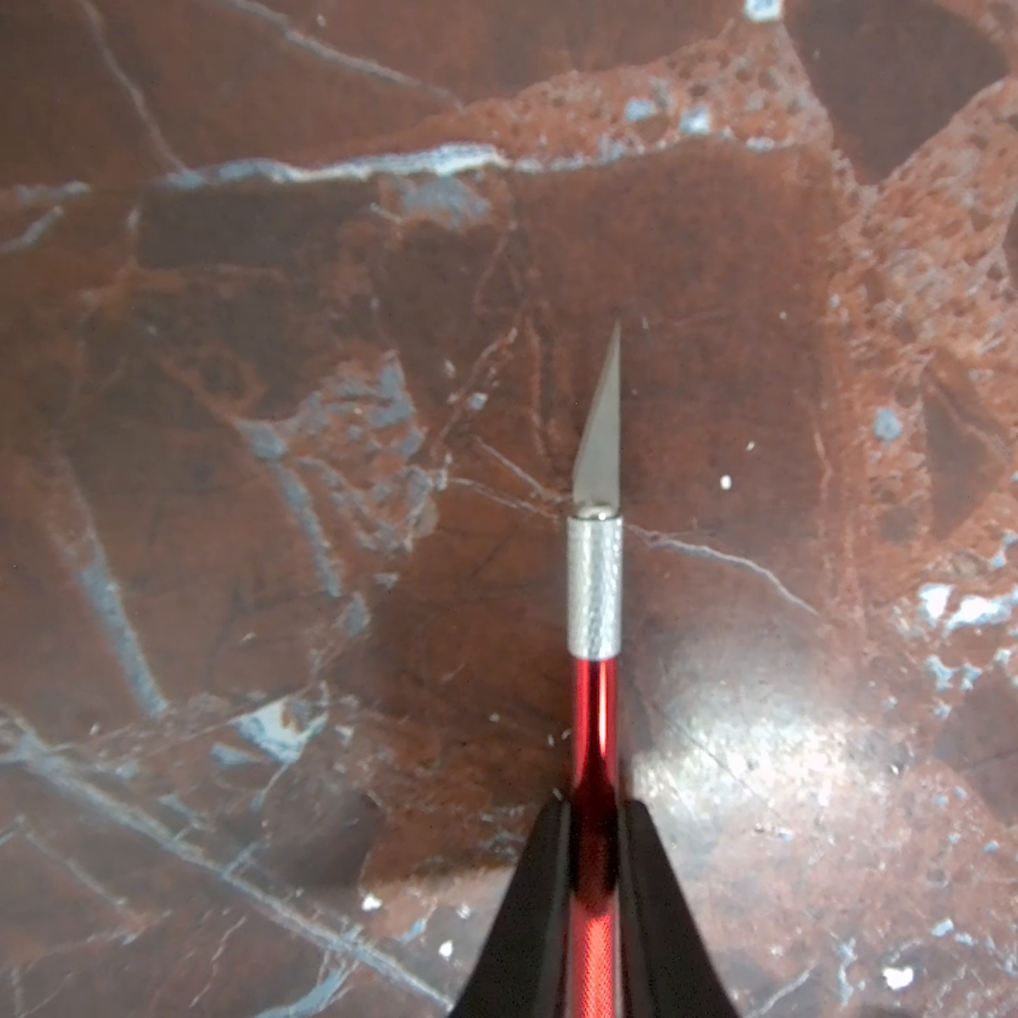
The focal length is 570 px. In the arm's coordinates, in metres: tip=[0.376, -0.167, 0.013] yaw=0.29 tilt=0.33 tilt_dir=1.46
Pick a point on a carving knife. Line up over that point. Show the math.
Carving knife: at (594, 706)
Spot straight below the gripper: (592, 829)
Gap right in the picture ≈ 0.000 m
Gap up in the picture ≈ 0.023 m
Picture right, in the arm's axes = (cos(yaw), sin(yaw)) = (cos(0.29), sin(0.29)) = (0.958, 0.286)
Picture up, in the arm's axes = (-sin(yaw), cos(yaw)) = (-0.286, 0.958)
Move = gap right × picture right + gap up × picture up = 0.000 × (0.958, 0.286) + 0.023 × (-0.286, 0.958) = (-0.007, 0.022) m
New position = tip + move = (0.376, -0.167) + (-0.007, 0.022) = (0.369, -0.145) m
Length of the move = √((-0.007)² + 0.022²) = 0.023 m
Lined up before moving (within 0.02 m)? 0.023 ≥ 0.02, so no
